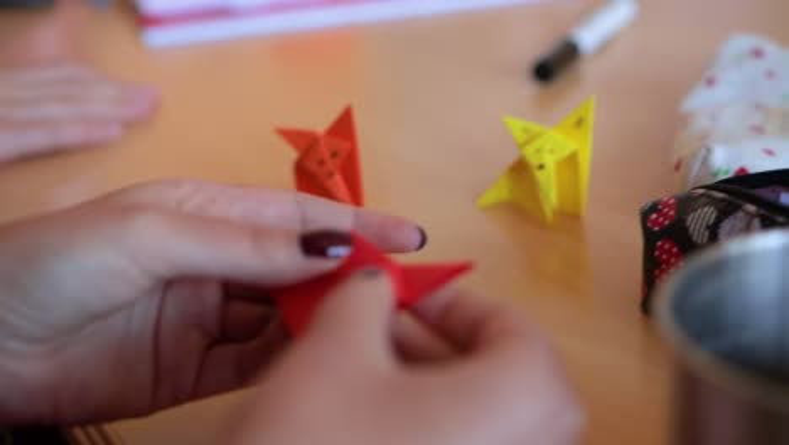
How much jaw opening does the yellow origami fox located at (548,166) require? In cm, please. No need to be exact.
4 cm
length the red origami paper located at (359,260) please
In cm, please. No need to be exact.
5 cm
Please compare the red origami paper located at (359,260) and the yellow origami fox located at (548,166) and say which is nearer to the camera.
the red origami paper
